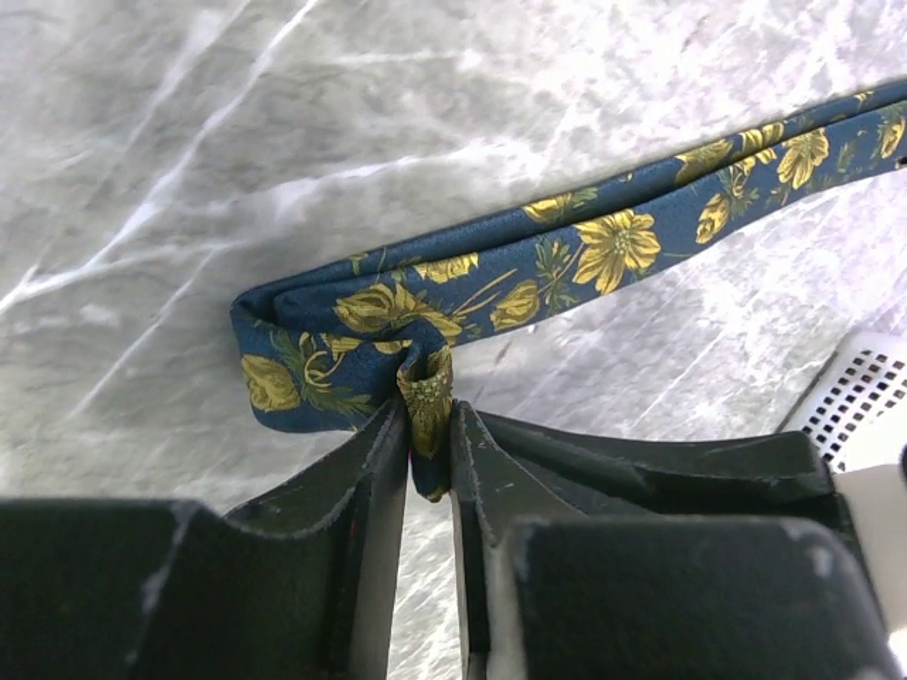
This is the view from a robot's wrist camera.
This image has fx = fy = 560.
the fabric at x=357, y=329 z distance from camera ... 17 centimetres
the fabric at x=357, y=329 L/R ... left
